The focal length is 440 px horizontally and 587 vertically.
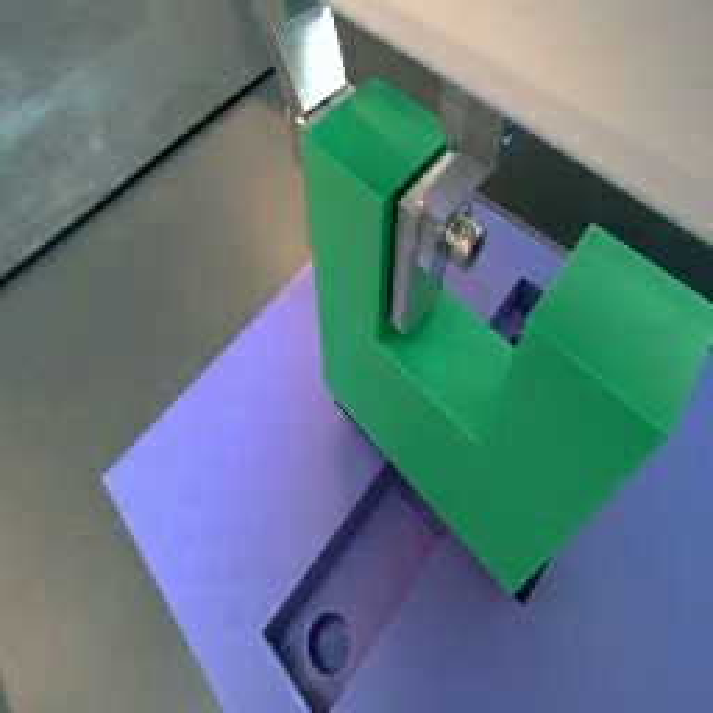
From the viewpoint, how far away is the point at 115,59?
393mm

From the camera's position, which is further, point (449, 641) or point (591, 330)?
point (449, 641)

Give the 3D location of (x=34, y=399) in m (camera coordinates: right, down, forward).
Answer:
(-0.219, 0.023, 0.300)

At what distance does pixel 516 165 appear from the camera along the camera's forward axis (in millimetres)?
330

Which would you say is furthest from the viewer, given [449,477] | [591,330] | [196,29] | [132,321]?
[196,29]

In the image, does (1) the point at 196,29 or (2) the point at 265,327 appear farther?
(1) the point at 196,29

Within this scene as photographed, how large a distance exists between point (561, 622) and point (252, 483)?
0.133 meters

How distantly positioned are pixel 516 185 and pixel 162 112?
323 mm

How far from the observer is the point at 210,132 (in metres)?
0.422

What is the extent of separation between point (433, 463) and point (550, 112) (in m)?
0.106

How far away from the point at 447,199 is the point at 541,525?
7.6 cm

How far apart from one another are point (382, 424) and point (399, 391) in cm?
2.6

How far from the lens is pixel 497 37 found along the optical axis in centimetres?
6.9

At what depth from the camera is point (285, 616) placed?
0.183m

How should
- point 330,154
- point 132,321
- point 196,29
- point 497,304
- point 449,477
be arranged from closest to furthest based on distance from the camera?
point 330,154 < point 449,477 < point 497,304 < point 132,321 < point 196,29

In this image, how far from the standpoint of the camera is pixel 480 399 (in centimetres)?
13.6

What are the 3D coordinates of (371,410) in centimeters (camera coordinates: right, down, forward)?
(0.9, 1.6, 17.4)

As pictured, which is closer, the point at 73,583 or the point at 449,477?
the point at 449,477

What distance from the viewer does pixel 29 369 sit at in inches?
12.33

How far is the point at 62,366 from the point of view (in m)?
0.311

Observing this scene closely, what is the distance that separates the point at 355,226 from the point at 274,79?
38.8cm

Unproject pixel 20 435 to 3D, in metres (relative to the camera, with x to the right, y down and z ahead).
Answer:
(-0.220, 0.040, 0.288)

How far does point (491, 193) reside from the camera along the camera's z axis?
0.336 meters
